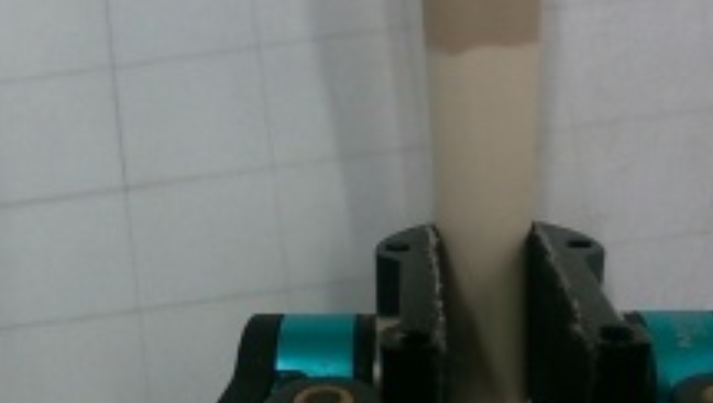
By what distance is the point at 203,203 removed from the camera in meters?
0.116

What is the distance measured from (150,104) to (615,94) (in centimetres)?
7.5

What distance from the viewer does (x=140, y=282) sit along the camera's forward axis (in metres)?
0.115

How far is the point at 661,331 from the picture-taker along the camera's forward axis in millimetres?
74

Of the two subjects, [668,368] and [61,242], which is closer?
[668,368]

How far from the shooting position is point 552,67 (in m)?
0.115

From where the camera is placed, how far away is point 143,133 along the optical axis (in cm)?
11.9

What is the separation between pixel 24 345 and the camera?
11.5 centimetres

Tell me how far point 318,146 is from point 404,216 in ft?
0.058

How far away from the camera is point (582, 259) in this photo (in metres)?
0.081

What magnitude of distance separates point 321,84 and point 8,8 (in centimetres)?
5.3

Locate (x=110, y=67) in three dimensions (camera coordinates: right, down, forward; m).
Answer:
(-0.039, -0.021, 0.121)

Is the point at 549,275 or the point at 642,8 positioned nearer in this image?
the point at 549,275

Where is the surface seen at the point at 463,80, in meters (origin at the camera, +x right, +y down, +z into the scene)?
(0.013, -0.015, 0.089)

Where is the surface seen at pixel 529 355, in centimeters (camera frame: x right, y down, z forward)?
(2.2, 2.0, 9.0)

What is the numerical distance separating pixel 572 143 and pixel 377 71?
3.3cm

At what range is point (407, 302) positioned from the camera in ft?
0.249

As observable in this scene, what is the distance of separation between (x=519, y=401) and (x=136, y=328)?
61 millimetres

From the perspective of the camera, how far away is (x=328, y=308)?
11.2cm

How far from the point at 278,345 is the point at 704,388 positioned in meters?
0.043

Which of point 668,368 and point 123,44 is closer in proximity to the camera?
point 668,368
